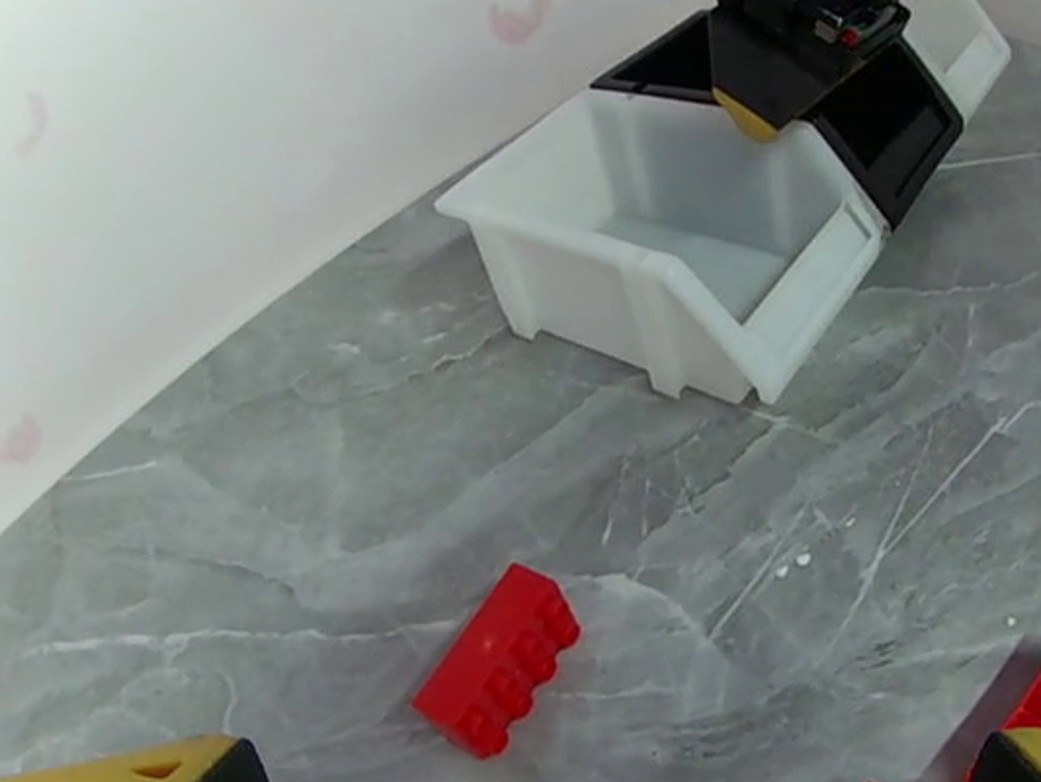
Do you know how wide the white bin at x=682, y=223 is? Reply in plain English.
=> Something like 0.131 m.
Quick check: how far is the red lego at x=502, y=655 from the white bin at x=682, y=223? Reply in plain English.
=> I'd say 0.265 m.
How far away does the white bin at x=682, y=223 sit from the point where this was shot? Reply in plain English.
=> The white bin at x=682, y=223 sits about 0.442 m away.
